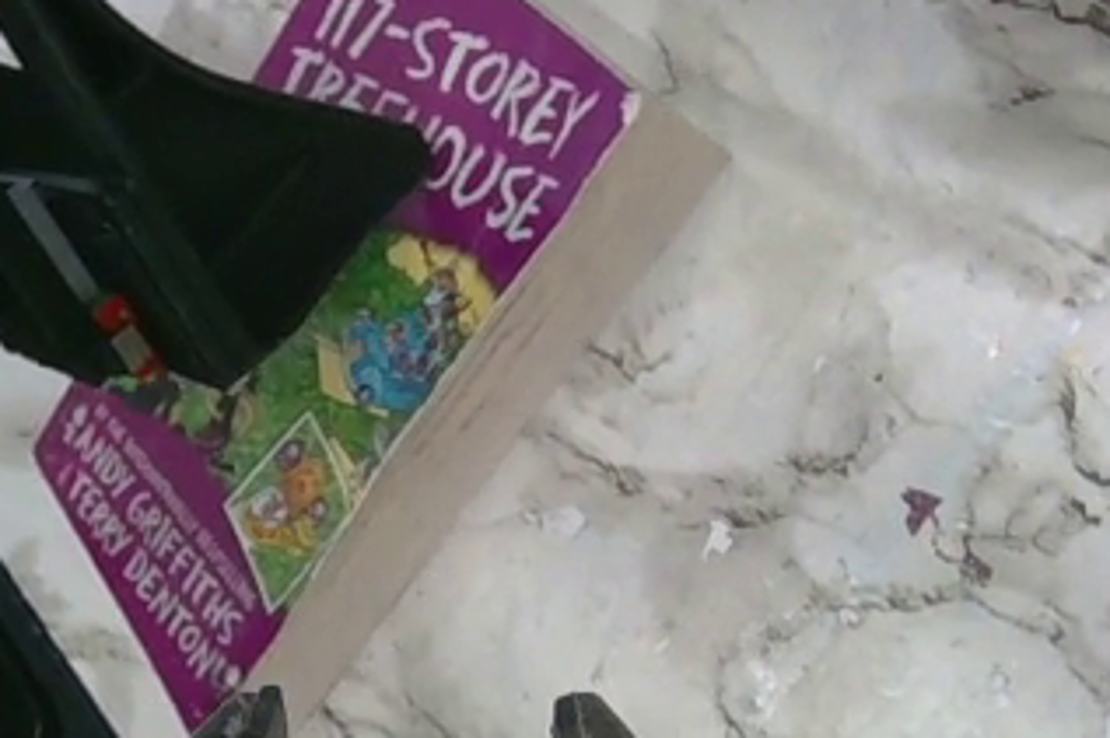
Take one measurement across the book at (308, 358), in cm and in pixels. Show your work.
Actual span ≈ 19.5 cm
Edge pixels: (125, 613), (552, 20)
Span in pixels = √((552 − 125)² + (613 − 20)²) = 731 px
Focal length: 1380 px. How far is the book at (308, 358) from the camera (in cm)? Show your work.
Depth = focal length × actual span / span in pixels = 1380 × 19.5 / 731 = 36.8 cm
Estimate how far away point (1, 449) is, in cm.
48.0
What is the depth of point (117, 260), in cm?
28.7
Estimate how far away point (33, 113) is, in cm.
26.9
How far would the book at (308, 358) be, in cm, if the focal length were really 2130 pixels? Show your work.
Depth = focal length × actual span / span in pixels = 2130 × 19.5 / 731 = 56.8 cm
